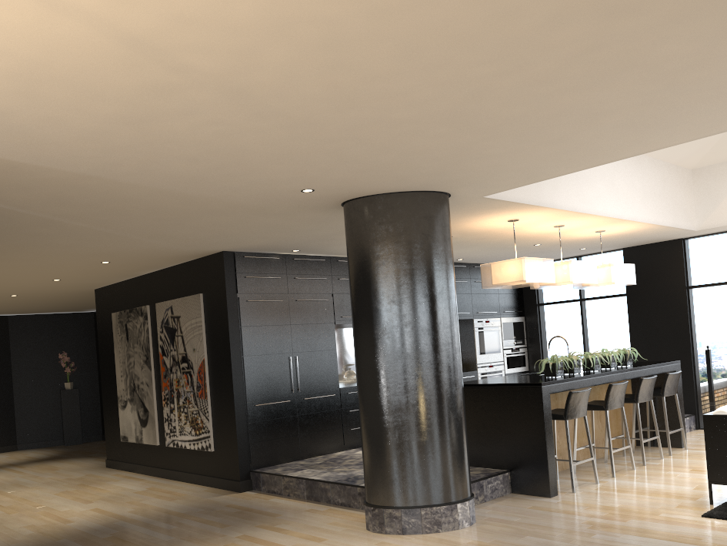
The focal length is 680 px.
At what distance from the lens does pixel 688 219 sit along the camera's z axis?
9.00 metres

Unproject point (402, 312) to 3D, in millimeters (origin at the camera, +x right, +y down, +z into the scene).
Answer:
(314, 315, 5431)

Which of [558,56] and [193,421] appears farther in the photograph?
[193,421]

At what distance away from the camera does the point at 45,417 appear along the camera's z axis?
1367 centimetres

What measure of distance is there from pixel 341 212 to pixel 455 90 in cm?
282

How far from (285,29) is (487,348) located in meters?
8.70

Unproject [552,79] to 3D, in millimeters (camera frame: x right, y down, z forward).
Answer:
(918, -930, 3412)

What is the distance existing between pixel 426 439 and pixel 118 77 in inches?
139

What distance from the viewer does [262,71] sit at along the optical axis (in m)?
3.04

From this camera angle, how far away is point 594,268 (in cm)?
775

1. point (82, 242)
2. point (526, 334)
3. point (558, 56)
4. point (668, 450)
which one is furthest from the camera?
point (526, 334)

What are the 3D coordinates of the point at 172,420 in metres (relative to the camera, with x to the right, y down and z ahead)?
(-2.44, 1.87, 8.53)

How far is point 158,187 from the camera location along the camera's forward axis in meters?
4.82

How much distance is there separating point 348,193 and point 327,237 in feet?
6.55

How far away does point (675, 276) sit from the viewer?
9.84 m

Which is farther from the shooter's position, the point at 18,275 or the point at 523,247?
the point at 523,247

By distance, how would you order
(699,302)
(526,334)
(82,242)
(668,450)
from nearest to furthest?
(82,242) → (668,450) → (699,302) → (526,334)

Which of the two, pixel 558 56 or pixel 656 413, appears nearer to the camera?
pixel 558 56

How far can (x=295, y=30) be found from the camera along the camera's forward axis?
8.86 ft

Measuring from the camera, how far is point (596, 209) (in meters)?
7.34

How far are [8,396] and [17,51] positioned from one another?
12.6 meters

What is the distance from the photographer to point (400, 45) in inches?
114

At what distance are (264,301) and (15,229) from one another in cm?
292
